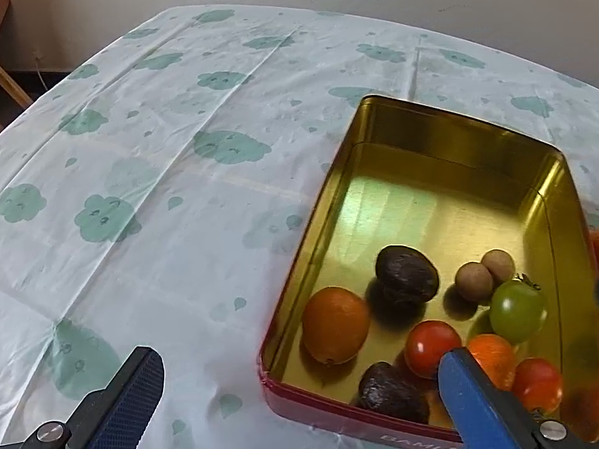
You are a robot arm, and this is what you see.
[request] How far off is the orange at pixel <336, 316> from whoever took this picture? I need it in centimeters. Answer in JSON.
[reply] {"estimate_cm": 18.6}
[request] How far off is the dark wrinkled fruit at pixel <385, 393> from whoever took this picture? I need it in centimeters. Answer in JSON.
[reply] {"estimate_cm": 15.6}
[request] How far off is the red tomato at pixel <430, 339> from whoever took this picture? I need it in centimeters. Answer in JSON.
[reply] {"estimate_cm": 18.4}
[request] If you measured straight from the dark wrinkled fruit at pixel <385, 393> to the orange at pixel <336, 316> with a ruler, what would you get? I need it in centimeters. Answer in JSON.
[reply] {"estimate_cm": 4.6}
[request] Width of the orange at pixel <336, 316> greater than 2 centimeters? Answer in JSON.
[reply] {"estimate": true}
